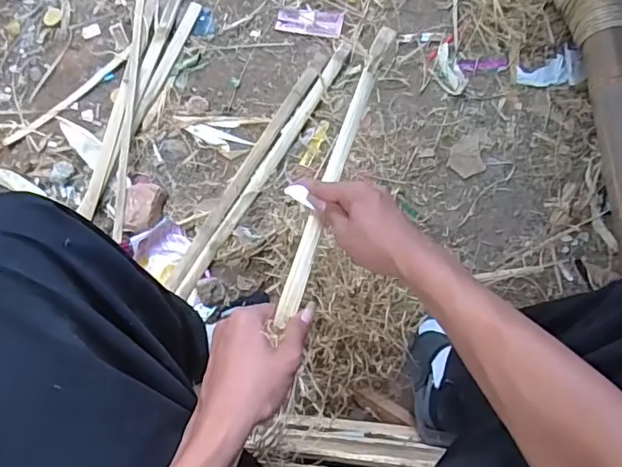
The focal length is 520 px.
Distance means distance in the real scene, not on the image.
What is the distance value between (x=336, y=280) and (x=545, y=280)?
338mm

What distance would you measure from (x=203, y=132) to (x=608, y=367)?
0.761m

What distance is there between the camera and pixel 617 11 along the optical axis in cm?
65.4

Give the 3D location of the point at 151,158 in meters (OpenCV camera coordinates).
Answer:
(-0.286, -0.134, 0.937)

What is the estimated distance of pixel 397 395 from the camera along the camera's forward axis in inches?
31.97

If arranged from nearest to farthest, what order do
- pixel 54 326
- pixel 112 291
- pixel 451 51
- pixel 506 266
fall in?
pixel 54 326 → pixel 112 291 → pixel 506 266 → pixel 451 51

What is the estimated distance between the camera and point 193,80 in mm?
965

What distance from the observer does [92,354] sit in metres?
0.344

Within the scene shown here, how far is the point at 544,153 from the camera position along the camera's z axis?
89.4 centimetres

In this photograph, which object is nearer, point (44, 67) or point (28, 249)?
point (28, 249)

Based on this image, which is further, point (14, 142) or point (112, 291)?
point (14, 142)

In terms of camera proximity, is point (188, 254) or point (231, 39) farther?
point (231, 39)

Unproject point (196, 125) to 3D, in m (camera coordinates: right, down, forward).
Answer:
(-0.206, -0.196, 0.944)

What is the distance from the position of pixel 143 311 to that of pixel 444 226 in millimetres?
582

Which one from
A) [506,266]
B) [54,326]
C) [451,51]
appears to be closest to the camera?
[54,326]

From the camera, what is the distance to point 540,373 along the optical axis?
1.029 ft

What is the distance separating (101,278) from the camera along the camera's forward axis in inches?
14.77

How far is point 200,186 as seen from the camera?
922mm

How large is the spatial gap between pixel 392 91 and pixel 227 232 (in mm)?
386

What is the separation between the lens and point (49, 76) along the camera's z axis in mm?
984

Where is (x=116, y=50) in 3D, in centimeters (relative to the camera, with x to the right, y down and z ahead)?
(-36.8, -34.6, 99.1)

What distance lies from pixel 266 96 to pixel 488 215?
446 millimetres

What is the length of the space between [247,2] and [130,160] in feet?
1.240
